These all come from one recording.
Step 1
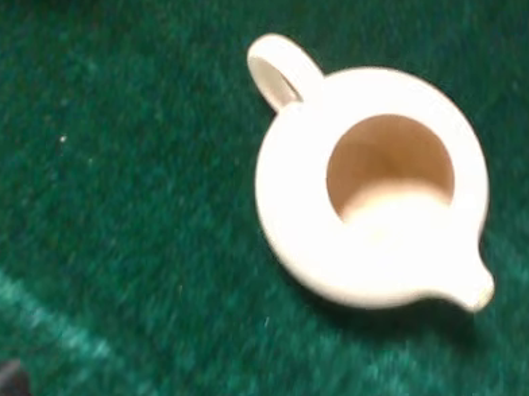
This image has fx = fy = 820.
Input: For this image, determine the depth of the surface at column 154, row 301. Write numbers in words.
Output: Thirty-three centimetres.
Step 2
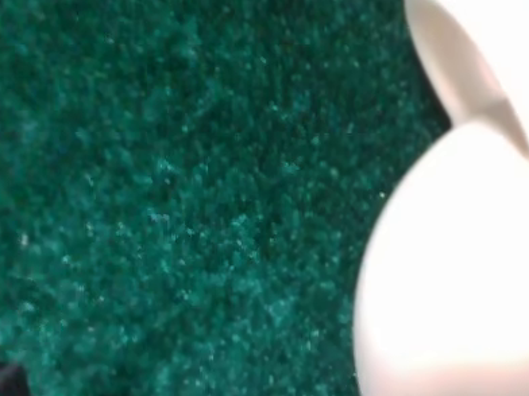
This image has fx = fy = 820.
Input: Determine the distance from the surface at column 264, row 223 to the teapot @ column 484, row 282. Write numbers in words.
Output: Six centimetres.
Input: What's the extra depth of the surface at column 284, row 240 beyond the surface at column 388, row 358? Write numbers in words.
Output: Four centimetres.
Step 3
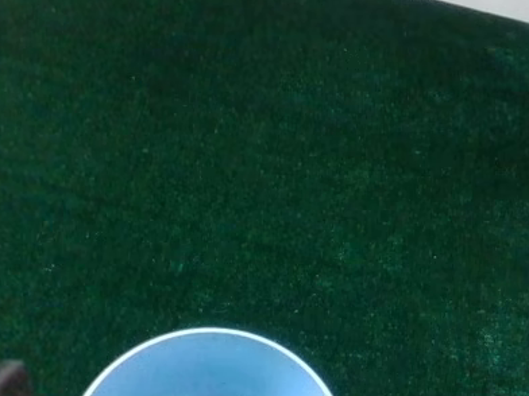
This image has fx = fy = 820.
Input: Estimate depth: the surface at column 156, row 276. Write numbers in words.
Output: Forty-five centimetres.
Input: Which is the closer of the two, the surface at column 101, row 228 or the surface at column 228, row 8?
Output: The surface at column 101, row 228.
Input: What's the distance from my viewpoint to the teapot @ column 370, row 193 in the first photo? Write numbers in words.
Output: Thirty-four centimetres.
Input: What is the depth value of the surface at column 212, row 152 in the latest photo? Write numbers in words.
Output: Fifty-two centimetres.
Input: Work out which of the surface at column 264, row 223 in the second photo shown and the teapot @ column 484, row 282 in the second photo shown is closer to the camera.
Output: The teapot @ column 484, row 282 in the second photo shown.
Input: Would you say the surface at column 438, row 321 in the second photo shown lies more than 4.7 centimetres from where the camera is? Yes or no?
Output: Yes.
